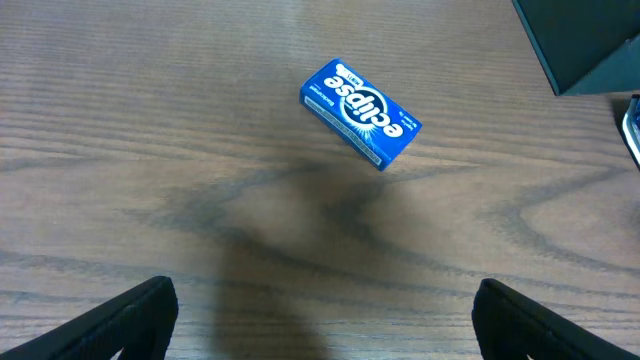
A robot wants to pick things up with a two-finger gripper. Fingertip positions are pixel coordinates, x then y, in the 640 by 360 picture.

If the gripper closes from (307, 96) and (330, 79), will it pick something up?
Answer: No

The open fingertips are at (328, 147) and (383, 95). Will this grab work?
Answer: Yes

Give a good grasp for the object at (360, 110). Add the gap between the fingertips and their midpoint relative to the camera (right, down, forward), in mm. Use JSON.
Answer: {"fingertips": [[328, 162], [400, 97]], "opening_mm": 75, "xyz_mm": [30, -36, 225]}

